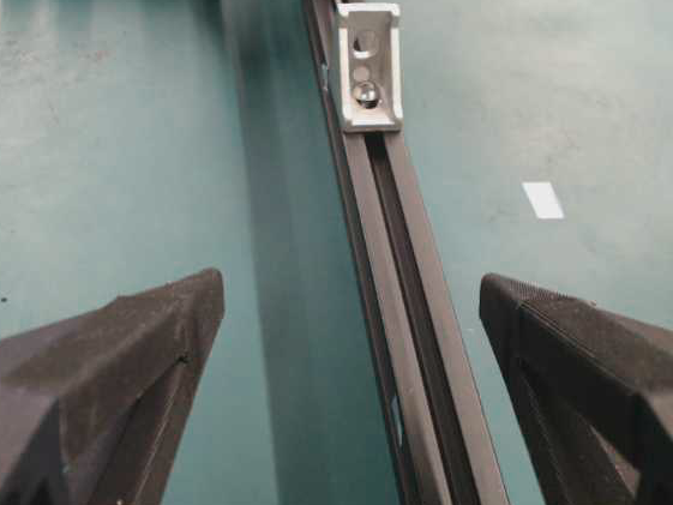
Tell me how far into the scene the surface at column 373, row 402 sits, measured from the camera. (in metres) 0.212m
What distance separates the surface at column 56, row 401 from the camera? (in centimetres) 9.0cm
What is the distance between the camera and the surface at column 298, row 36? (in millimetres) 315mm
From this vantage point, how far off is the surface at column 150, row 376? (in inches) 4.7in
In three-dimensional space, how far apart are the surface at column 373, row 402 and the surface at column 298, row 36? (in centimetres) 16.8cm
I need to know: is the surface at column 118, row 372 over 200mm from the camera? No
